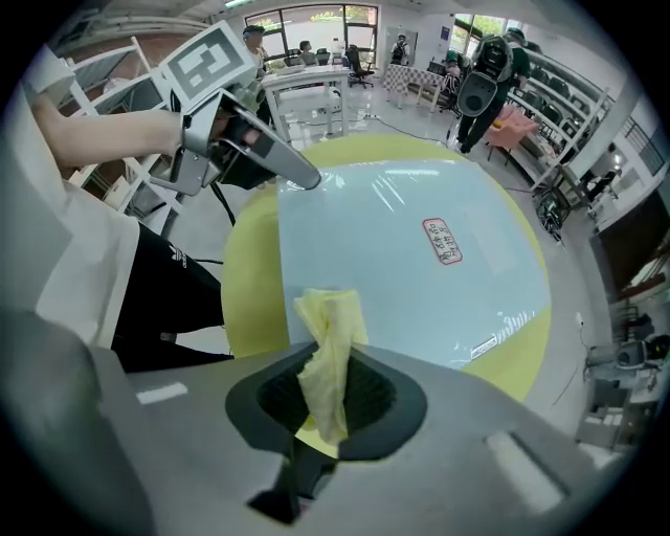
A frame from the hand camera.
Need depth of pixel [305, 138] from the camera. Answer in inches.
Roughly 62.5 in.
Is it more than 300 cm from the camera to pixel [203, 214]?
No.
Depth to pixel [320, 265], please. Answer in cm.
Roughly 14.2 cm.
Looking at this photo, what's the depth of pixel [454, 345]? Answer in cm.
Roughly 11.2 cm.
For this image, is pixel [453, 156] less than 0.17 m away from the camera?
No.
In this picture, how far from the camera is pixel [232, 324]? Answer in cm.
Roughly 17.7 cm.
